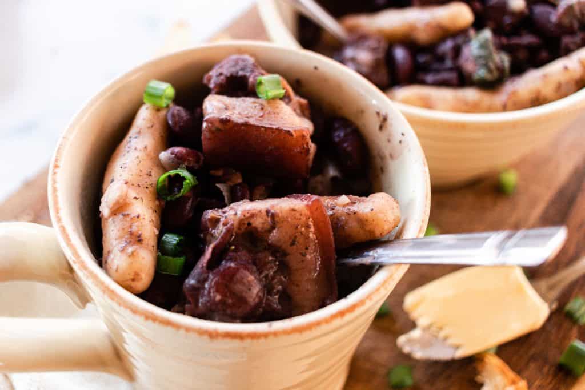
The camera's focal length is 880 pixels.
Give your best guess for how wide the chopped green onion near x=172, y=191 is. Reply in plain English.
Edge to edge, the chopped green onion near x=172, y=191 spans 0.8 cm.
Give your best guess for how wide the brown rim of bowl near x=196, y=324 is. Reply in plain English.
Edge to edge, the brown rim of bowl near x=196, y=324 spans 9.1 cm.
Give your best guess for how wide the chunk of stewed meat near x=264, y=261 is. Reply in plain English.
Edge to edge, the chunk of stewed meat near x=264, y=261 spans 3.4 cm.
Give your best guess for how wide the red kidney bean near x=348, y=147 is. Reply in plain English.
Edge to edge, the red kidney bean near x=348, y=147 spans 1.0 cm.
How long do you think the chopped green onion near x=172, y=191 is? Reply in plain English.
Lengthwise, the chopped green onion near x=172, y=191 comes in at around 1.2 cm.
